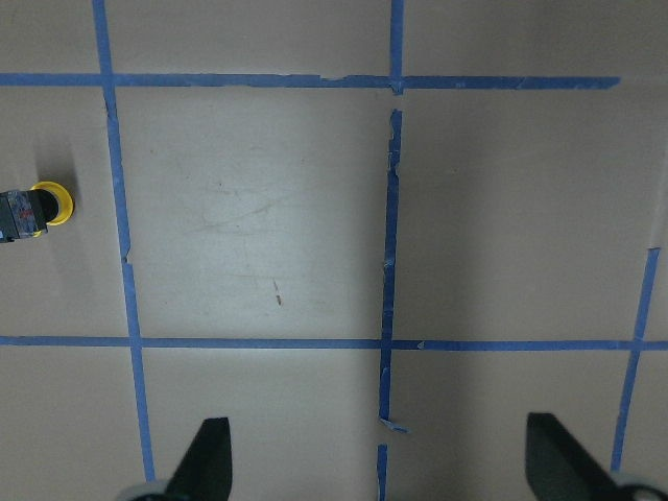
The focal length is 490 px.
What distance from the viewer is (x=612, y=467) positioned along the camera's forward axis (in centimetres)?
52.4

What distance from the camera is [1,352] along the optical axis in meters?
0.481

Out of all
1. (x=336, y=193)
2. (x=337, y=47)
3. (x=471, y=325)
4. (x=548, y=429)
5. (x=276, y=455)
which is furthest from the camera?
(x=276, y=455)

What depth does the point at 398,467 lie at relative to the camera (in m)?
0.524

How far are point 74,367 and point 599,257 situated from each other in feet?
1.698

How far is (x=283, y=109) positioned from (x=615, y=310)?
1.185 feet

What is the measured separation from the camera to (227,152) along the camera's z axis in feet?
1.368

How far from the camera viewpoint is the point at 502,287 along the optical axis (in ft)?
1.502

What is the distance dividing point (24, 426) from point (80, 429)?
0.059 metres

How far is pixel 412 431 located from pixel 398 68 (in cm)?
35.7

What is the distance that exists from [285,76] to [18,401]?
427 millimetres

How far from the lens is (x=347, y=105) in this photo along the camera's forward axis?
1.324 ft

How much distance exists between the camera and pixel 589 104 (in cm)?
40.2

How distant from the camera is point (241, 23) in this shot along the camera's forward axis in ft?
1.255

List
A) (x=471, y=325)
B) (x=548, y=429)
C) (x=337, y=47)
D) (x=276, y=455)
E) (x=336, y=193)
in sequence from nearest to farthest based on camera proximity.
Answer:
(x=548, y=429), (x=337, y=47), (x=336, y=193), (x=471, y=325), (x=276, y=455)

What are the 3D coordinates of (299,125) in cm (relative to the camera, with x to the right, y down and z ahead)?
(-3.6, -10.4, 40.9)

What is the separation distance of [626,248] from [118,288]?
47.2 cm

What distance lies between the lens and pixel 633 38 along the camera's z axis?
385 millimetres

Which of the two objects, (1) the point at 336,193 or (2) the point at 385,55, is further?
(1) the point at 336,193

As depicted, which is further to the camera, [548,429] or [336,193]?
[336,193]

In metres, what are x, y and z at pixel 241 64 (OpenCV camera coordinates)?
(-0.081, -0.149, 0.393)

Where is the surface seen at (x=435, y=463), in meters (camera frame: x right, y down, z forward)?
(0.100, 0.230, 0.523)
